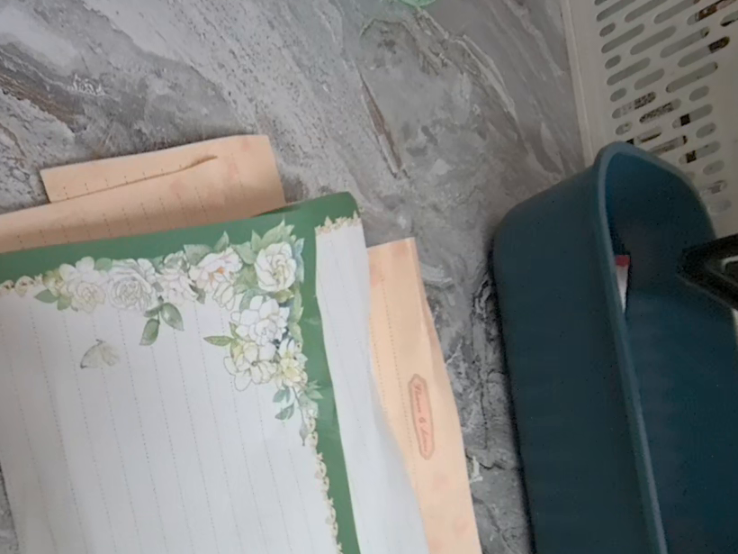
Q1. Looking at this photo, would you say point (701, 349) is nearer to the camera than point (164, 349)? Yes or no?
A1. no

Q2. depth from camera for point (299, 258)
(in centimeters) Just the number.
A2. 21.7

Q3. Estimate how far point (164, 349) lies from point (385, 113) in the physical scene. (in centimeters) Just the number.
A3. 20.0

